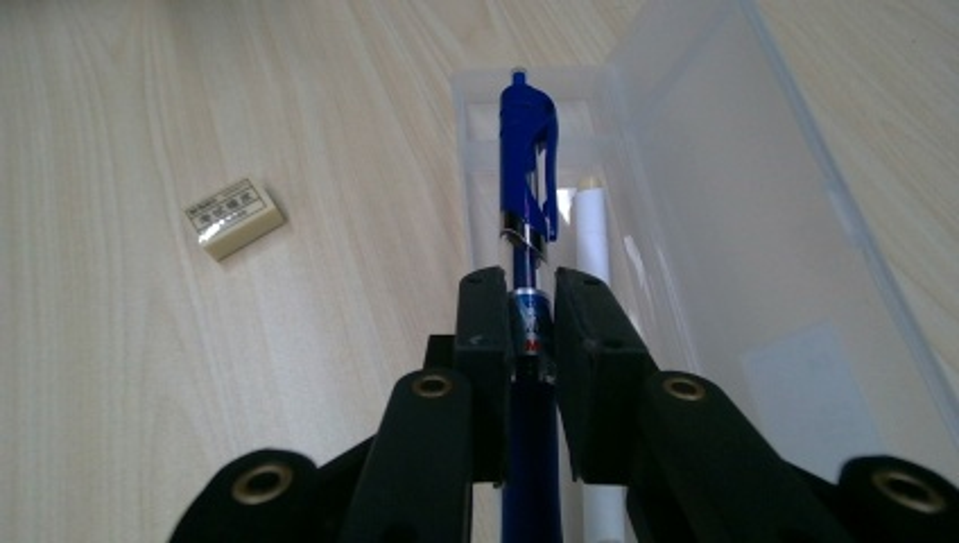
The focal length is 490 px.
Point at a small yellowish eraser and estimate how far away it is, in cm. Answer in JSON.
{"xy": [234, 216], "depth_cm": 19.7}
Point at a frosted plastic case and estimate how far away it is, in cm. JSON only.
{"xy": [756, 290], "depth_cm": 14.8}
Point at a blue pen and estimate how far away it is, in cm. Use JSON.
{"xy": [528, 109], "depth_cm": 11.3}
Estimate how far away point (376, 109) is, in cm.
24.0
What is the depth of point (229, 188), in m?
0.202
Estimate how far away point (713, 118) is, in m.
0.166
